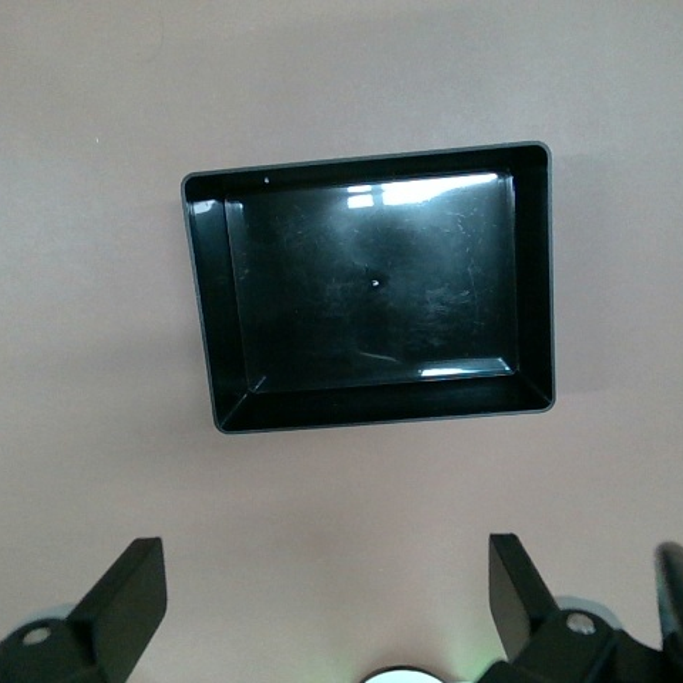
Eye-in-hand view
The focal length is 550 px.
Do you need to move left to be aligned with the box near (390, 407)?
No.
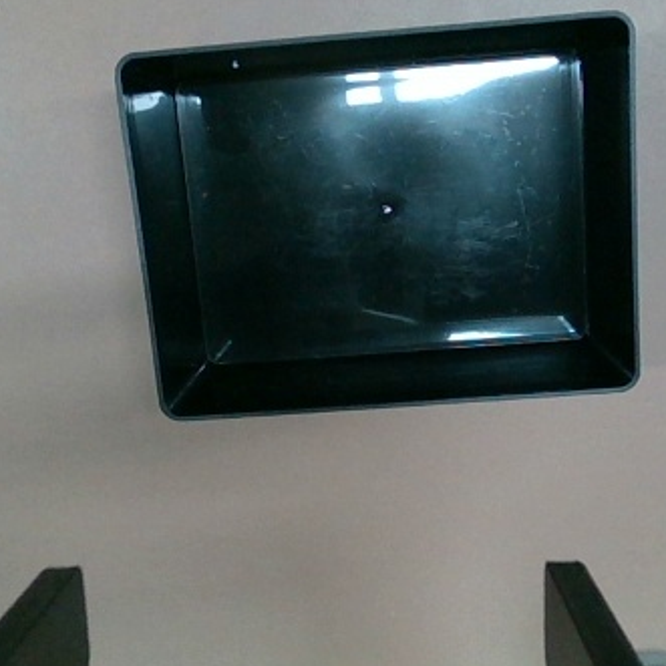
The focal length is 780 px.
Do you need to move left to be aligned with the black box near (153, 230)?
Yes.
